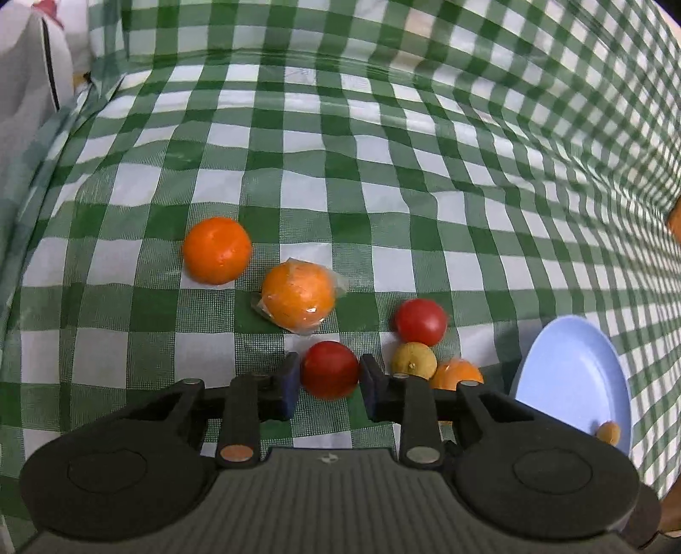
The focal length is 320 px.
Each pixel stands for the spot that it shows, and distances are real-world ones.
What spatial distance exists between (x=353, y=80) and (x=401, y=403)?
339 mm

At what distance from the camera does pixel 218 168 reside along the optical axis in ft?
0.676

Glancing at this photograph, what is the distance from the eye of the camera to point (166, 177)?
19.1 centimetres

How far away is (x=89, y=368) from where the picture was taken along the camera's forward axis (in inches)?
5.12

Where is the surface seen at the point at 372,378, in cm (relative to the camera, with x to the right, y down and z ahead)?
(1.5, 3.5, 11.5)

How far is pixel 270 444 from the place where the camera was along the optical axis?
14.9 centimetres

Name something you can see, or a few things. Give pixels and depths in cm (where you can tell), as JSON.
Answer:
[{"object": "small yellow fruit", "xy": [609, 433]}, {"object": "green-and-white checked cloth", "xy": [341, 171], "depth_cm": 23.7}, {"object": "wrapped orange", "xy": [298, 296], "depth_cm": 15.7}, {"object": "plate", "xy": [575, 375], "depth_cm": 21.5}, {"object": "red tomato", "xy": [331, 370], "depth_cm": 14.4}]

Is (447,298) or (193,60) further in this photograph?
(193,60)

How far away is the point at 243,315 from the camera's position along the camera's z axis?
0.568 feet

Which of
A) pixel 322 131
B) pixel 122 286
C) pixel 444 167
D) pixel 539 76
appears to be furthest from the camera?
pixel 539 76

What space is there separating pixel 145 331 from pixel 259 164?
0.463 ft

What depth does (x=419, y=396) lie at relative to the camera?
0.086m

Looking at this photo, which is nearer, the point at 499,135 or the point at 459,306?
the point at 459,306

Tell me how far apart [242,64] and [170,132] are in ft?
0.459

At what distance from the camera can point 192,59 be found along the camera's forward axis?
25.8 cm

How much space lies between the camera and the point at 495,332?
0.218m

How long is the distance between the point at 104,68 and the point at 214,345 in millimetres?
290

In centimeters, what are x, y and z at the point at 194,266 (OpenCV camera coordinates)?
(-7.4, -1.0, 16.0)
